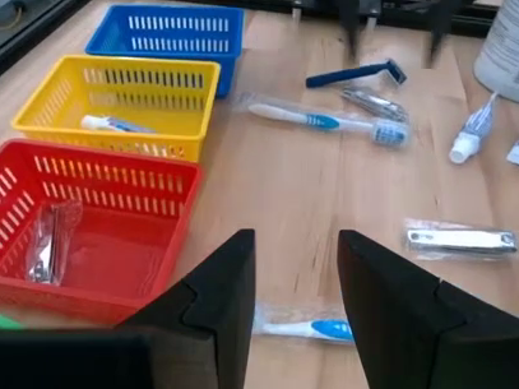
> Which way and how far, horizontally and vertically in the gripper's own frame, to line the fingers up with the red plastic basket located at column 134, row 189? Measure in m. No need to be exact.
It's 0.11 m left and 0.06 m down in the gripper's frame.
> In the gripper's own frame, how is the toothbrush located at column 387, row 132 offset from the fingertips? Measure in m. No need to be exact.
In the end effector's own frame, reaching the toothbrush located at column 387, row 132 takes a move of 0.11 m right, 0.04 m down and 0.30 m forward.
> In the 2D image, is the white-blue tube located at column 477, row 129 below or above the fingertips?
In the 2D image, the white-blue tube located at column 477, row 129 is above the fingertips.
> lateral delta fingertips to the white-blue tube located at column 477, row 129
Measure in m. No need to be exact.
It comes to 0.20 m right.
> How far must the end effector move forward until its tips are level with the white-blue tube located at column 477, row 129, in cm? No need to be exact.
30 cm ahead.
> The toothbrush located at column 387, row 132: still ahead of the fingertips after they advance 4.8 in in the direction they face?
Yep.
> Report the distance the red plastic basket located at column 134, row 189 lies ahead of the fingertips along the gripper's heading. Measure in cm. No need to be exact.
About 20 cm.
